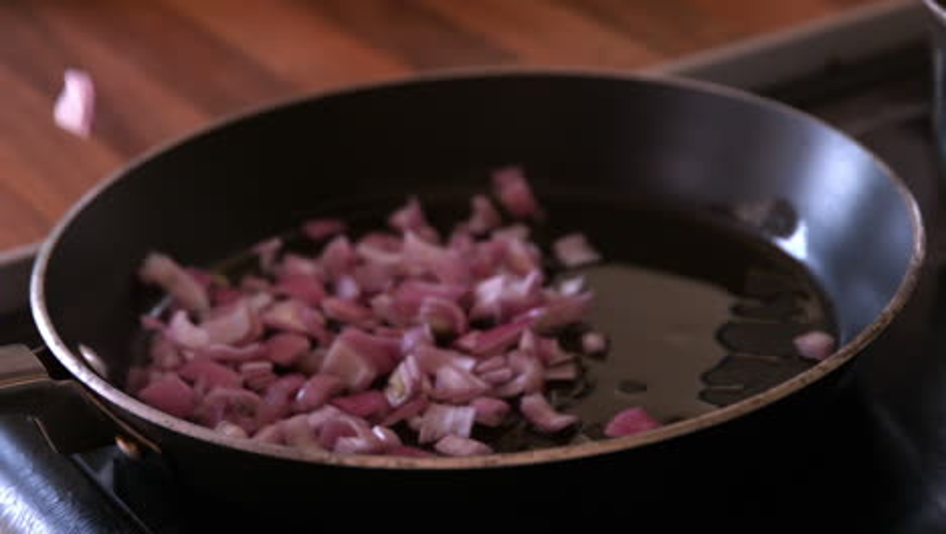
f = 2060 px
how big is the pan rim lengthwise 0.222m
From where this photo was taken, how far away is the pan rim? 0.477m
